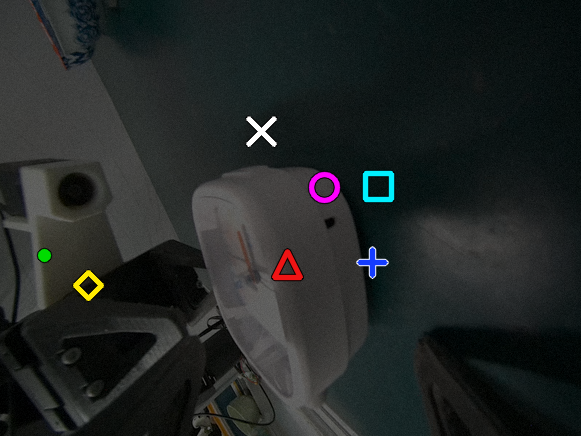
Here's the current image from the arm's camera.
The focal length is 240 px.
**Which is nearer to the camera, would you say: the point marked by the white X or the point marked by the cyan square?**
point marked by the cyan square

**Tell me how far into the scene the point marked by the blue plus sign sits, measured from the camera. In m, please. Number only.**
0.103

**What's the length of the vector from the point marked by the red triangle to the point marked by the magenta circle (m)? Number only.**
0.033

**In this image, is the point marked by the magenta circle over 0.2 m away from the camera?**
no

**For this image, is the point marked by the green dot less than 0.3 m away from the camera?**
yes

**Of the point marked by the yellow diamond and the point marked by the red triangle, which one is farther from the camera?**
point marked by the yellow diamond

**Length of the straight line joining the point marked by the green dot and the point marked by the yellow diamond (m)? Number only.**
0.028

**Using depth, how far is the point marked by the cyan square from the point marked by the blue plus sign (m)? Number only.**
0.032

